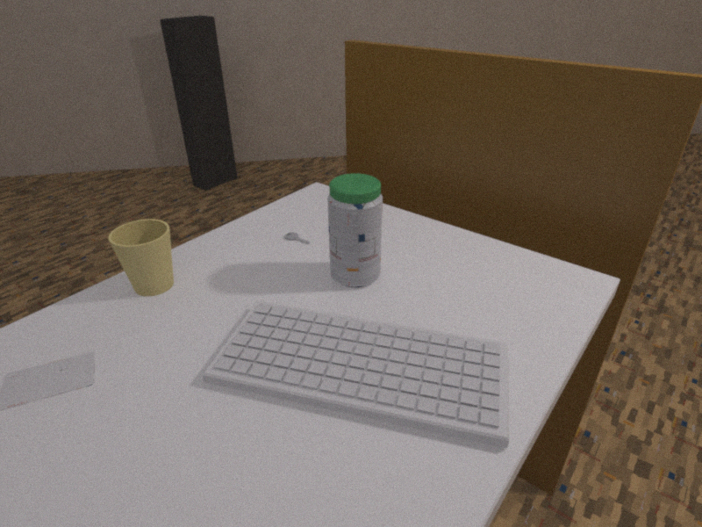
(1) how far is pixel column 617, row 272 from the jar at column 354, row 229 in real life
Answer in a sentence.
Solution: A string stretched from the jar at column 354, row 229 to pixel column 617, row 272 would measure 456 mm.
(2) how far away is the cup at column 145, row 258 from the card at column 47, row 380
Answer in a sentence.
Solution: The distance separating the card at column 47, row 380 and the cup at column 145, row 258 is roughly 167 mm.
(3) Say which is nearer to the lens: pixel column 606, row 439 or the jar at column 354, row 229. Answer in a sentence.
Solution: Looking at pixel column 606, row 439 and the jar at column 354, row 229, the camera sits closer to the jar at column 354, row 229.
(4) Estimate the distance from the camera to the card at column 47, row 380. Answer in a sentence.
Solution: Relative to the camera, the card at column 47, row 380 sits at a depth of 491 mm.
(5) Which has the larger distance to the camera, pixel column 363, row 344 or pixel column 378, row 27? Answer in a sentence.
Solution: Of pixel column 363, row 344 and pixel column 378, row 27, the more distant from the viewpoint is pixel column 378, row 27.
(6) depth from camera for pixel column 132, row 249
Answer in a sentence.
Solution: Pixel column 132, row 249 appears at a camera distance of 567 mm.
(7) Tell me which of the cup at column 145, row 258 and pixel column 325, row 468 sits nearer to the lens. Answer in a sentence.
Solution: The nearer to the camera, of the cup at column 145, row 258 and pixel column 325, row 468, is pixel column 325, row 468.
